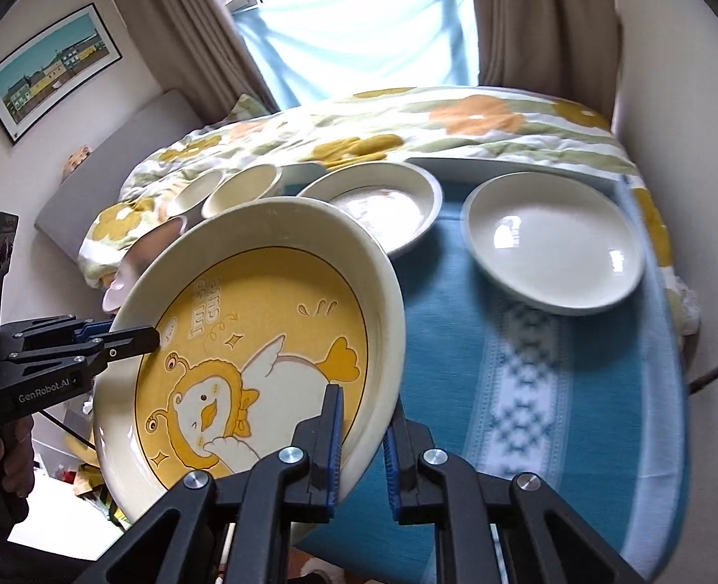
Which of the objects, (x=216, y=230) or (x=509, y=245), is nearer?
(x=216, y=230)

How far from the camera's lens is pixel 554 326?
21.3 centimetres

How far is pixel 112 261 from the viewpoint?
788mm

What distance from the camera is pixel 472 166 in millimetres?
315

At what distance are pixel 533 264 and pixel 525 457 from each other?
0.170m

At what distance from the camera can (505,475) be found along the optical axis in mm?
161

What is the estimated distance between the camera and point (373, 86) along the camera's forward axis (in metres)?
1.278

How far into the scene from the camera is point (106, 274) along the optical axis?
0.798 m

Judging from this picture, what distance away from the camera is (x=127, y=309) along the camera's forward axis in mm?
171

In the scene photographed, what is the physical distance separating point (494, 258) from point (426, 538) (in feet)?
0.765

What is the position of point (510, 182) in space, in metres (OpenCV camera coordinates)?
(0.159, -0.119, 0.286)

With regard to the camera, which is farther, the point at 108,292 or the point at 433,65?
the point at 433,65

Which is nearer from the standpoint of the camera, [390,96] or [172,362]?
[172,362]

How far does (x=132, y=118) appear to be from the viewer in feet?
3.477

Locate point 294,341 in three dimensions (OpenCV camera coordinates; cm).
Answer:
(-3.2, 2.4, 15.1)

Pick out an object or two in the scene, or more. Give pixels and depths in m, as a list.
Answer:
- blue cloth (558, 376): 0.189 m
- flowered quilt (408, 121): 0.848 m
- plain cream plate (554, 246): 0.256 m

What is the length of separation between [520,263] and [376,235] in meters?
0.146

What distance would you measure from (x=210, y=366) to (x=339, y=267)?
92mm
